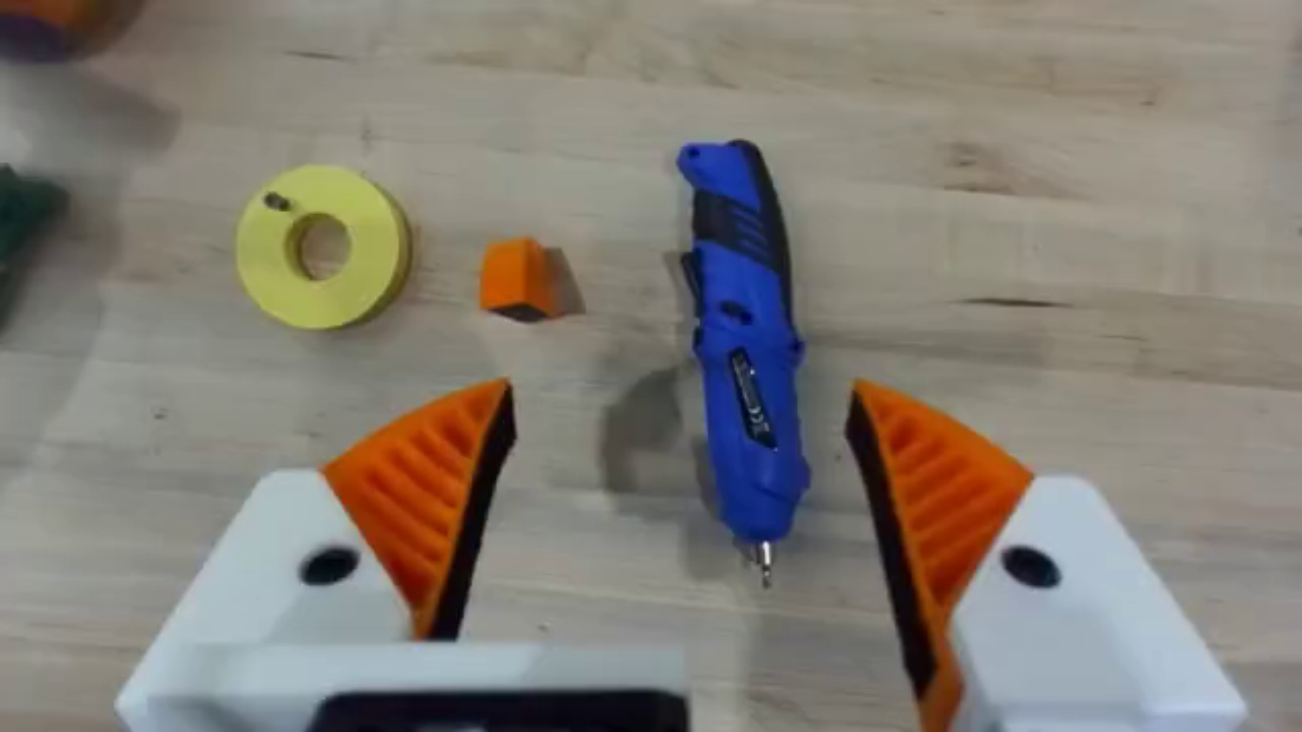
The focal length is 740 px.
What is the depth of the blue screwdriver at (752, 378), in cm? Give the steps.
Actual size ≈ 20.3 cm
Endpoints: (719, 144), (776, 541)
Apparent size = √((776 − 719)² + (541 − 144)²) = 401 px
Depth = focal length × actual size / apparent size = 740 × 20.3 / 401 = 37.5 cm
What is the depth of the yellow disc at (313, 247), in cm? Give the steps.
Actual size ≈ 9.4 cm
Endpoints: (237, 247), (409, 247)
Apparent size = 409 − 237 = 172 px
Depth = focal length × actual size / apparent size = 740 × 9.4 / 172 = 40.4 cm
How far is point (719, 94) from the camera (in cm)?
41.5
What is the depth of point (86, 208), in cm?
42.3
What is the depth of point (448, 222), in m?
0.417
